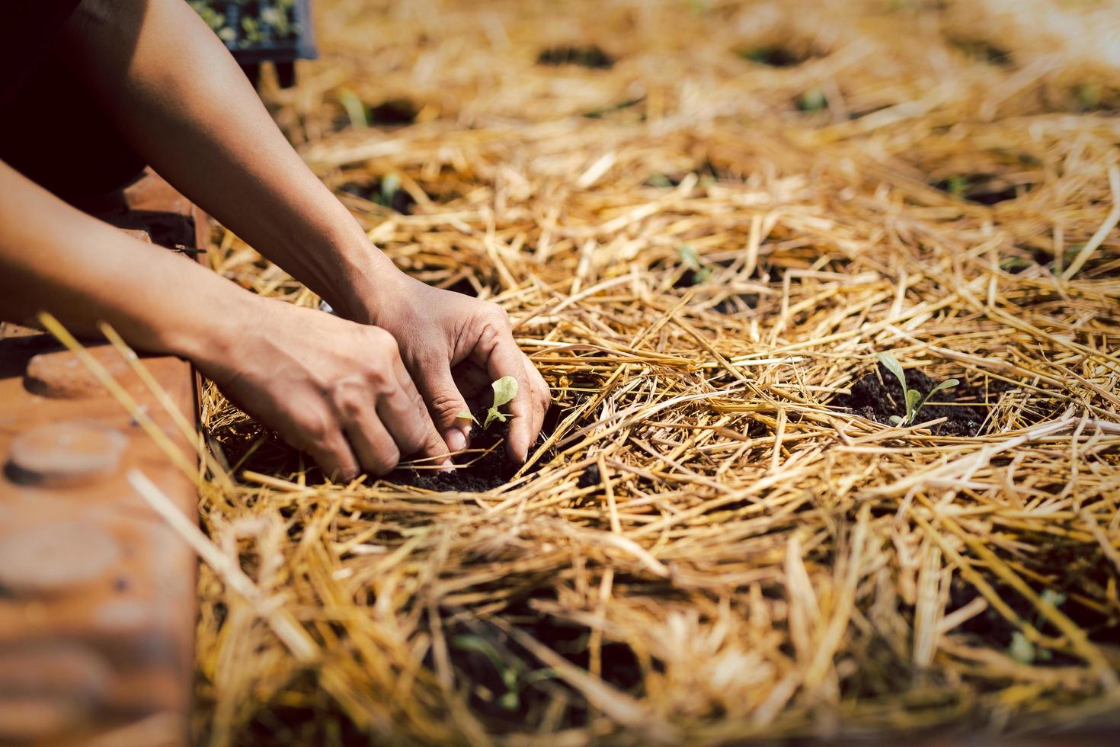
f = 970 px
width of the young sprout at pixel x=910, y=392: 4.3 centimetres
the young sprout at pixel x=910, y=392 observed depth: 59.6 centimetres
